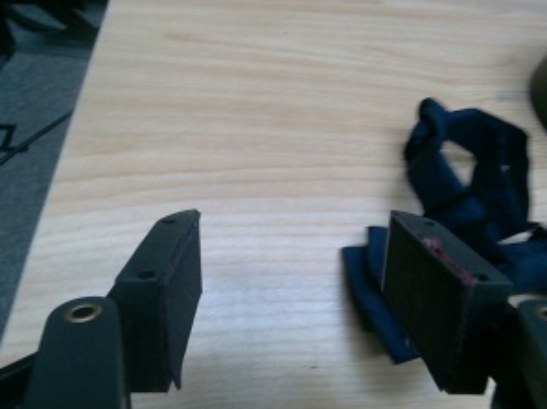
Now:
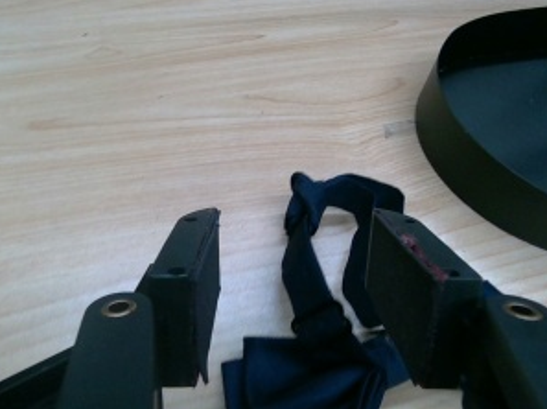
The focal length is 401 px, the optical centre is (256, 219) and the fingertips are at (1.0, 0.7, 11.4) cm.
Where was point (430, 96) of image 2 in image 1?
out of view
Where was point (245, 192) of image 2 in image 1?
[365, 120]
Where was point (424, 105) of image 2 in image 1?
[544, 74]
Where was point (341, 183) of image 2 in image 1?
[466, 116]
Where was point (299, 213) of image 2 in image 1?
[425, 134]
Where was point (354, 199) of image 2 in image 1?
[476, 136]
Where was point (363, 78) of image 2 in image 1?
[477, 50]
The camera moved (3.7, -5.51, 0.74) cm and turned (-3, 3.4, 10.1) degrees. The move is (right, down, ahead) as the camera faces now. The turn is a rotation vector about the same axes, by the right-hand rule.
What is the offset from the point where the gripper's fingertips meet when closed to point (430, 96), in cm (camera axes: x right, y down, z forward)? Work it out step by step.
In image 1: out of view, so can't triangulate
Depth by eye ≈ 20.6 cm
Right of the camera = (x - centre x) × depth / focal length = (430 - 256) × 20.6 / 401 = 8.9 cm
Down from the camera = (y - centre y) × depth / focal length = (96 - 219) × 20.6 / 401 = -6.3 cm
From the fingertips = (right, down, depth) - fingertips = (8.9, -6.3, 20.6) - (1.0, 0.7, 11.4) = (7.9, -7.0, 9.2) cm
Between the fingers? no
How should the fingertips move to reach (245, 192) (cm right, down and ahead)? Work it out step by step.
In image 1: (365, 120)
Lens distortion: small
Without the rotation = (365, 120) rotated by (3, -3.4, -10.1) degrees = (321, 83)
Disparity in y = 83 - 192 = -109 px
Pixels from centre = 83 - 219 = -136 px
Depth = (focal length × move down - pixels from centre × move ahead) / disparity = (401 × (-5.51) - (-136) × 0.74) / (-109) = (-2209.51 - (-100.64)) / (-109) = -2108.87 / (-109) = 19.3 cm
Right of the camera = (x - centre x) × depth / focal length = (245 - 256) × 19.3 / 401 = -0.5 cm
Down from the camera = (y - centre y) × depth / focal length = (192 - 219) × 19.3 / 401 = -1.3 cm
From the fingertips = (right, down, depth) - fingertips = (-0.5, -1.3, 19.3) - (1.0, 0.7, 11.4) = (-1.5, -2.0, 7.9) cm
Between the fingers? no
